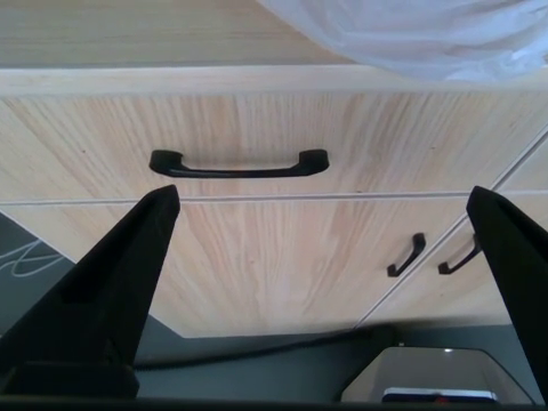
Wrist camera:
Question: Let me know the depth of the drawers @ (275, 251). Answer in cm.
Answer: 43.9 centimetres

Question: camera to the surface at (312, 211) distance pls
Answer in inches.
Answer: 13.8 inches

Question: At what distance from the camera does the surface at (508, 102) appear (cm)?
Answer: 22.9 centimetres

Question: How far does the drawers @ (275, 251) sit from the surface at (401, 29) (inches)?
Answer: 11.7 inches

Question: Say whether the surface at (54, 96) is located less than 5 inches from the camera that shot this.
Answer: no

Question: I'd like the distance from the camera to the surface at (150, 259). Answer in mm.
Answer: 107 millimetres

